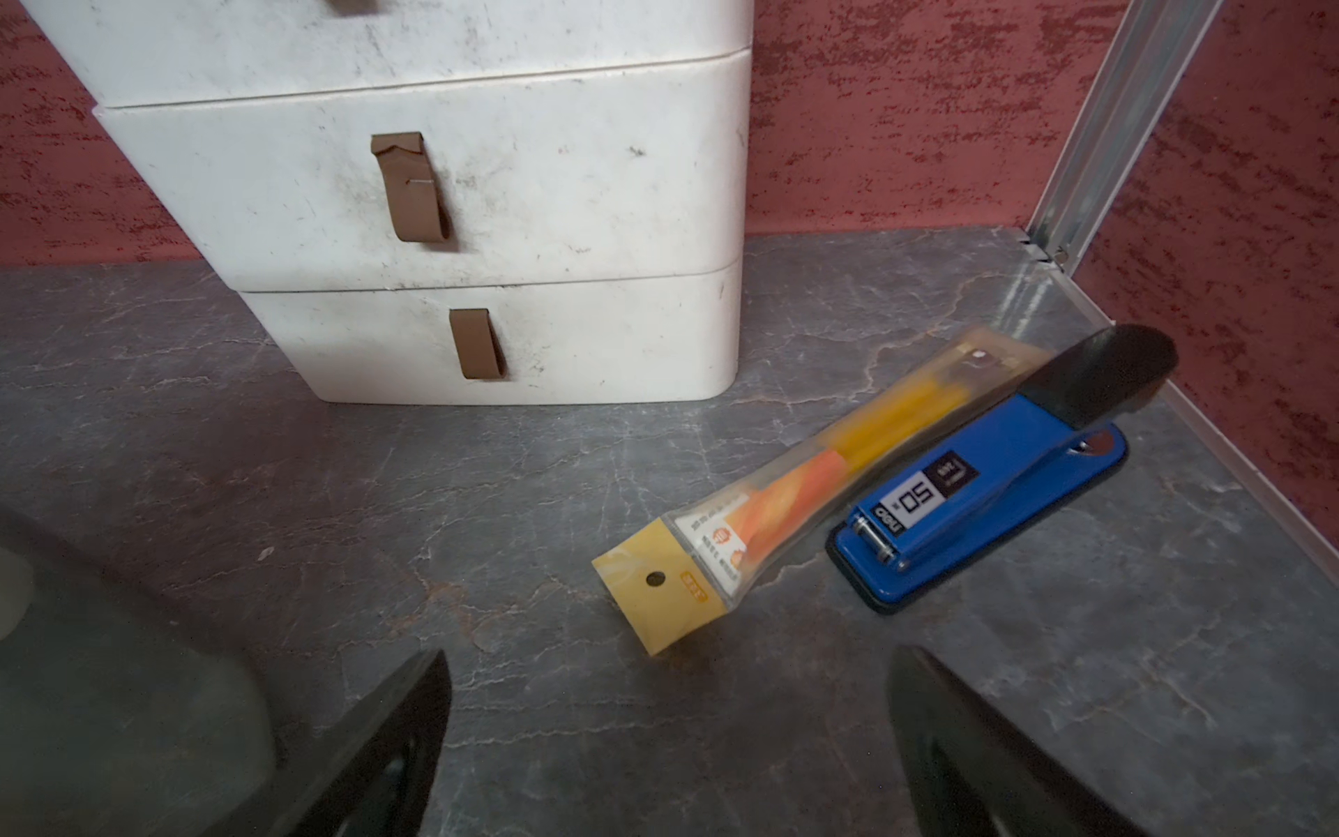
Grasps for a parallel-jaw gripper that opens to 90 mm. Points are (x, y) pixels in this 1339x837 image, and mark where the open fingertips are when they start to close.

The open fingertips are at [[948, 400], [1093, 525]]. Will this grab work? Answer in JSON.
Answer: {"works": true}

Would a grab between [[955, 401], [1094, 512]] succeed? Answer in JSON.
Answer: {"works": true}

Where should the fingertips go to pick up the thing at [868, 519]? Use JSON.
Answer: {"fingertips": [[900, 427], [1114, 519]]}

